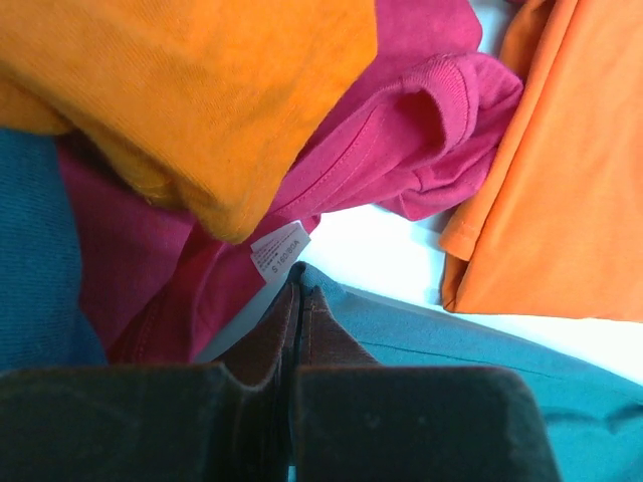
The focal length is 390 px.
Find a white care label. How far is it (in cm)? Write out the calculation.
Pixel: (277, 250)
Edge pixels: (256, 266), (306, 233)
Apparent span = sqrt((306 - 256)^2 + (266 - 233)^2) = 60 px
Actual span: about 2.7 cm
Depth = focal length * actual span / apparent span = 390 * 2.7 / 60 = 17.6 cm
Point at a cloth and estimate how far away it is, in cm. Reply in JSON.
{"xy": [546, 241], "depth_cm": 20.2}
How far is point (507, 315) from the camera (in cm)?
23.9
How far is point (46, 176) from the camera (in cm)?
6.5
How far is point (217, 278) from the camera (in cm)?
16.6
